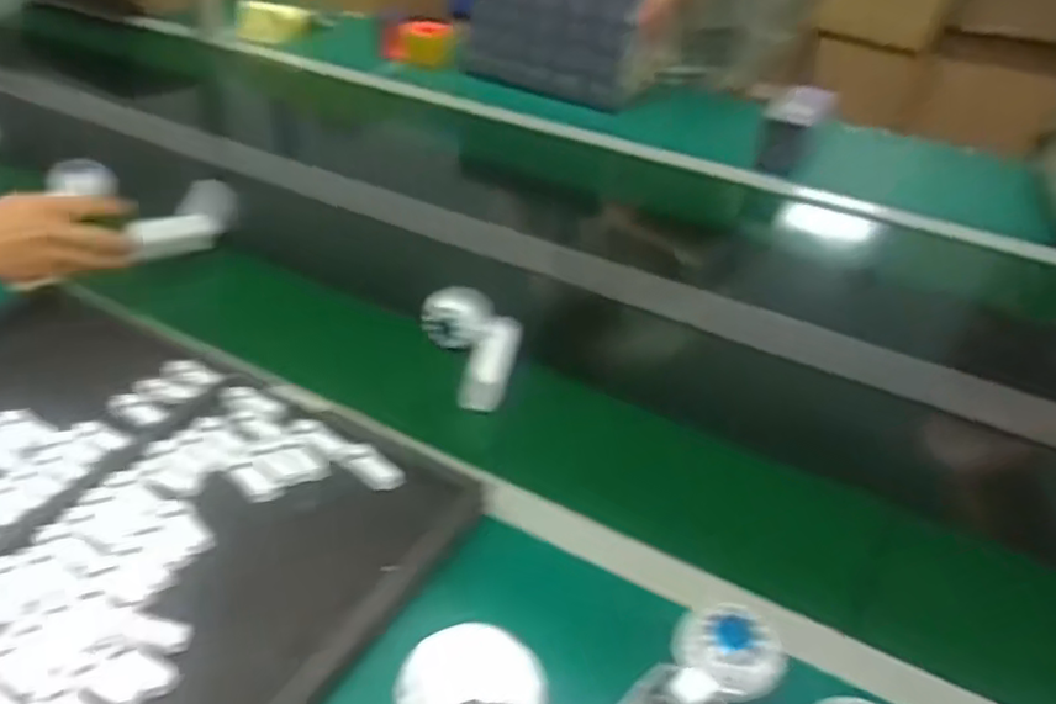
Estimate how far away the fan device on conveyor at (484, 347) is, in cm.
84.6
